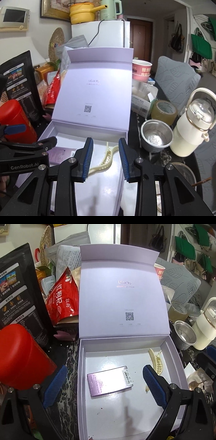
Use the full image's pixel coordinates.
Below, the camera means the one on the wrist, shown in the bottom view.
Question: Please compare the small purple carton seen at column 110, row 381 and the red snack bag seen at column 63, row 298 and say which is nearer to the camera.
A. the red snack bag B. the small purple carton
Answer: B. the small purple carton

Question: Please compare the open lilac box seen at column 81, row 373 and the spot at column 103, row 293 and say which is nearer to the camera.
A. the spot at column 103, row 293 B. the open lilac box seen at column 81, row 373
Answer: B. the open lilac box seen at column 81, row 373

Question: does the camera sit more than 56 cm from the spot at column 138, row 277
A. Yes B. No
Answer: B. No

